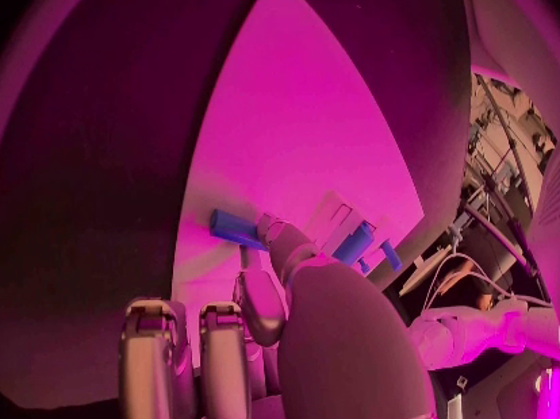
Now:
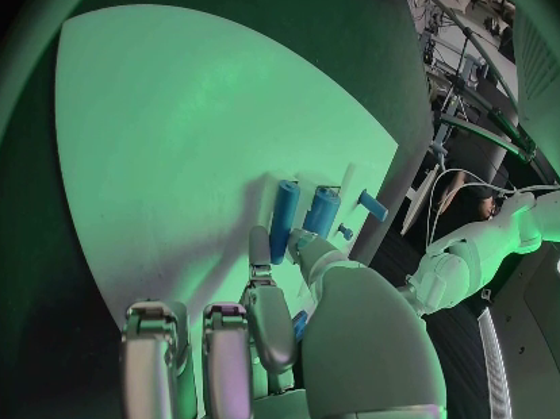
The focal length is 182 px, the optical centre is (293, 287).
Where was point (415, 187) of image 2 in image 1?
[424, 257]
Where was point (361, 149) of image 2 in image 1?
[397, 206]
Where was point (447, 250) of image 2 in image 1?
[438, 320]
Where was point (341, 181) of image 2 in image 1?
[376, 224]
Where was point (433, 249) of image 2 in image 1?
[427, 314]
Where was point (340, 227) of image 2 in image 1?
[360, 260]
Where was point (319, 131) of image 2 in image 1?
[376, 180]
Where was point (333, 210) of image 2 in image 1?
[366, 243]
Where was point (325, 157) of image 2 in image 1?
[372, 200]
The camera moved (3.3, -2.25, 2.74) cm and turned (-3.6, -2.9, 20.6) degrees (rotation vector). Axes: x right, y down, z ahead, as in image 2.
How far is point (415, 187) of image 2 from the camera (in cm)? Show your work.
In image 1: (424, 257)
Lens distortion: too large to triangulate
Estimated depth: about 130.3 cm
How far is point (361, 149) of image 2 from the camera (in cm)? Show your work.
In image 1: (397, 206)
Lens distortion: too large to triangulate
Estimated depth: about 18.0 cm
